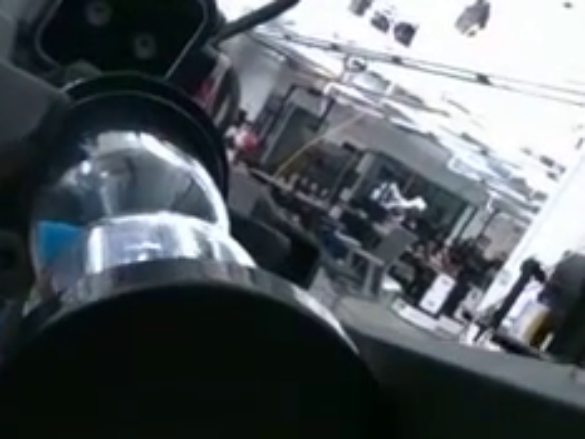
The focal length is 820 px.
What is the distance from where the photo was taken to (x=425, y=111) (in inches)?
210.37

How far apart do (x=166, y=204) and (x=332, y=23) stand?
5.467m

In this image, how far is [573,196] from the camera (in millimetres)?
4975

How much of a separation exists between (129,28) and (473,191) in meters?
5.178

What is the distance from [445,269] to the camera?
521.8 centimetres

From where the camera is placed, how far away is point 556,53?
5.111 m

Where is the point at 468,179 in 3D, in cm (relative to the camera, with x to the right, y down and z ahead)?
(101.7, -24.2, 533.6)

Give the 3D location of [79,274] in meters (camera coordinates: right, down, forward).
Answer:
(-0.025, 0.007, 0.095)

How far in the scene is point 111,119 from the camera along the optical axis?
5.79 inches

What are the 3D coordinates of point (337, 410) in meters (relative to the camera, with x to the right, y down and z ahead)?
(0.004, 0.020, 0.091)

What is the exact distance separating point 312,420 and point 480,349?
0.062 ft

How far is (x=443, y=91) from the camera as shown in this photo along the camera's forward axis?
17.477 ft

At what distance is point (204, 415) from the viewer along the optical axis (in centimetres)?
8.6

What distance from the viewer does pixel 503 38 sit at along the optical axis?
527.0cm

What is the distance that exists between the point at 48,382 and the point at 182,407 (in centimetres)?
1.4

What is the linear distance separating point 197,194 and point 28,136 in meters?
0.043

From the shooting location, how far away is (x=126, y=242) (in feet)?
0.329
